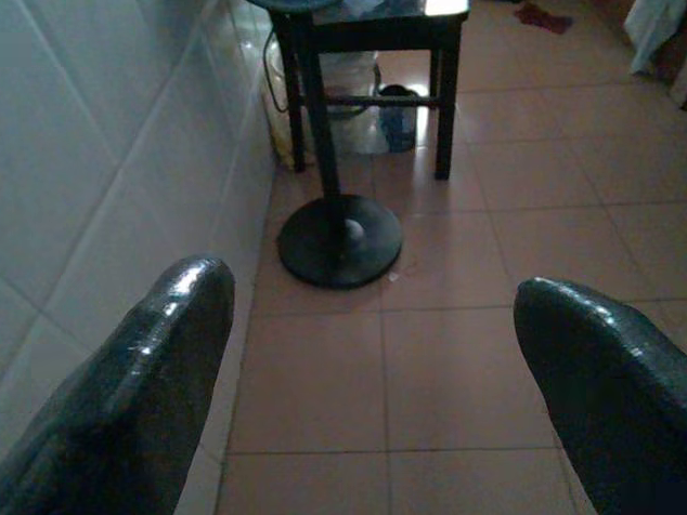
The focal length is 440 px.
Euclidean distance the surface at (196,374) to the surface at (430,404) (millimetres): 791
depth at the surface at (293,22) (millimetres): 665
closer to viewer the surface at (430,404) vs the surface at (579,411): surface at (579,411)
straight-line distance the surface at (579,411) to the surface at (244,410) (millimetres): 817
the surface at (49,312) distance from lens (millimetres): 370
